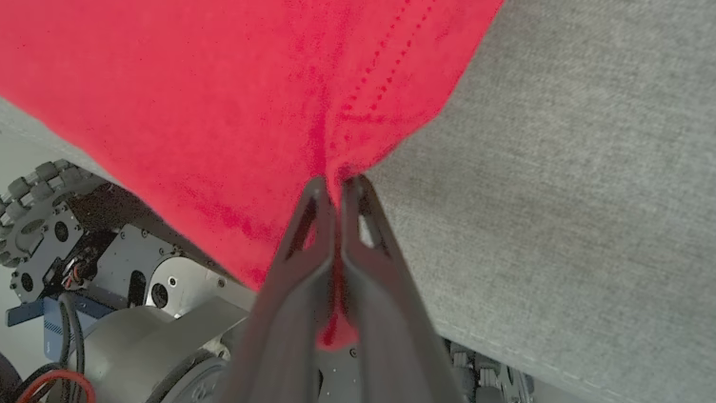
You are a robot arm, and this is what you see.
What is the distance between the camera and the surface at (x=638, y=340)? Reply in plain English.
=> The depth of the surface at (x=638, y=340) is 14.3 cm.
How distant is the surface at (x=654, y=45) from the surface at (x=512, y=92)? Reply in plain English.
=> The estimated distance from the surface at (x=654, y=45) to the surface at (x=512, y=92) is 3.6 cm.
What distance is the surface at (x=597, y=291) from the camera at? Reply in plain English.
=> The distance from the camera to the surface at (x=597, y=291) is 14.3 cm.
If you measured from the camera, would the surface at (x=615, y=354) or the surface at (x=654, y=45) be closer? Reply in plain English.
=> The nearer to the camera, of the surface at (x=615, y=354) and the surface at (x=654, y=45), is the surface at (x=654, y=45).
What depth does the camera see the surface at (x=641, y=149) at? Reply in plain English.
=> Looking through the camera, the surface at (x=641, y=149) is about 12.9 cm away.
